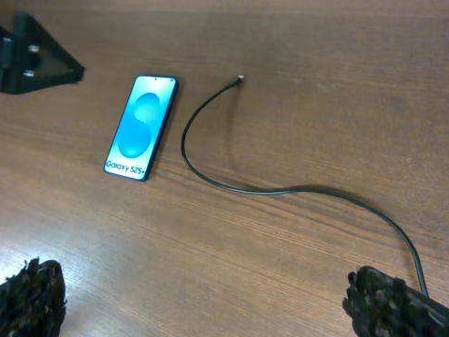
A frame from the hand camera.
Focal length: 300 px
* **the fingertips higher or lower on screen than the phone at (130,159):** lower
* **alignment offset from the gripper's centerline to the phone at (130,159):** left 11.7 cm, then down 9.7 cm
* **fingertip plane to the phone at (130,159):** 32.4 cm
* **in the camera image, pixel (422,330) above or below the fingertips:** below
